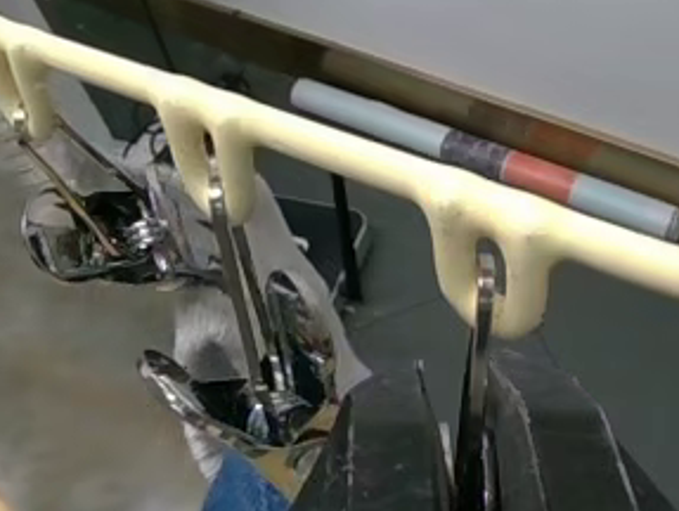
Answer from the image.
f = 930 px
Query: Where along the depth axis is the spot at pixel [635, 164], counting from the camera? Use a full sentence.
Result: From the viewpoint of this photo, the spot at pixel [635, 164] is 47.2 inches away.
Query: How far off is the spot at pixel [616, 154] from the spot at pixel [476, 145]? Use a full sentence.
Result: A string stretched from the spot at pixel [476, 145] to the spot at pixel [616, 154] would measure 7.6 inches.
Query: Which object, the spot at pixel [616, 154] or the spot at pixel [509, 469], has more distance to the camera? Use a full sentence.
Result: Depth comparison of the spot at pixel [616, 154] and the spot at pixel [509, 469]: the farther is the spot at pixel [616, 154].
